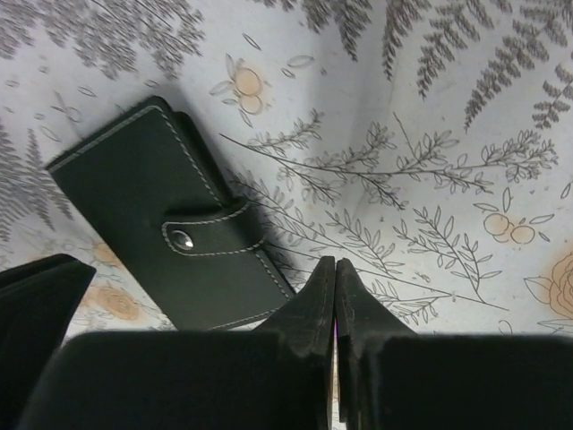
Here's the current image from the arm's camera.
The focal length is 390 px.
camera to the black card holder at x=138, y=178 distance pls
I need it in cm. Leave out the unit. 15.5
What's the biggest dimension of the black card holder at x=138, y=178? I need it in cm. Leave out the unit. 10.4
